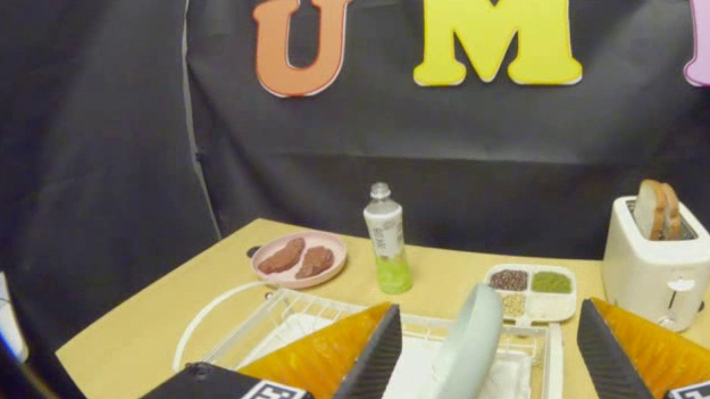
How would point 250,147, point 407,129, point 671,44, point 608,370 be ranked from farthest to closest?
point 250,147 → point 407,129 → point 671,44 → point 608,370

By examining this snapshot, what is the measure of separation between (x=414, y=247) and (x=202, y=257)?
517 millimetres

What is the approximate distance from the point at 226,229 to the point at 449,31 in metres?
0.929

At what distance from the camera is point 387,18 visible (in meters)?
0.667

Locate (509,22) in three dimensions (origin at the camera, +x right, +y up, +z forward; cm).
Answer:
(26.1, 37.9, 55.8)

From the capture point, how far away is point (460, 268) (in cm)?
66.5

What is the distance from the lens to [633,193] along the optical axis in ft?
1.841

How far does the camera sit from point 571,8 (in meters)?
0.490

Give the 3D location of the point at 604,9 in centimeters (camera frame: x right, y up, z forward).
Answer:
(41.9, 40.0, 45.8)

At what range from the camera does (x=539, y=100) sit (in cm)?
59.0

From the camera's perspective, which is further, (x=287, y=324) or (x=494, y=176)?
(x=494, y=176)

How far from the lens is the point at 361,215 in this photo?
0.878m

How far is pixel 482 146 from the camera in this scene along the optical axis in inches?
26.63

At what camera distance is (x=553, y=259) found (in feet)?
2.083

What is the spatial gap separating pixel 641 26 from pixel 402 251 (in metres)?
0.639

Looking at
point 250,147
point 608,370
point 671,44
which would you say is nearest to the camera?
point 608,370

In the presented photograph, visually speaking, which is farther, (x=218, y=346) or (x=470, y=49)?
(x=470, y=49)

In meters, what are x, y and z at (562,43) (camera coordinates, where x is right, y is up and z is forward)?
(0.356, 0.328, 0.526)

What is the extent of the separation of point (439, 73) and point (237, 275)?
624 millimetres

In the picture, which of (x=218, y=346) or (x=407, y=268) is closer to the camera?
(x=218, y=346)

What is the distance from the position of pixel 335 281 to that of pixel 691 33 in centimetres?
87.4

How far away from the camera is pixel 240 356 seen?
0.490 metres

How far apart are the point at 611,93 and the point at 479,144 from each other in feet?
0.929
